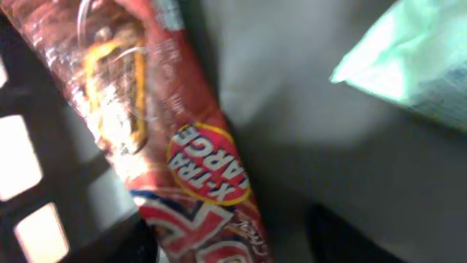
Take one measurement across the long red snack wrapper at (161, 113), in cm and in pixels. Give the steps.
Actual size ~ 3.6 cm
Edges: (105, 151), (206, 83)
Apparent size = sqrt((206 - 105)**2 + (151 - 83)**2) = 122 px
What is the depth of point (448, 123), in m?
0.06
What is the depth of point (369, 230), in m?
0.09
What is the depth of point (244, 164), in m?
0.09
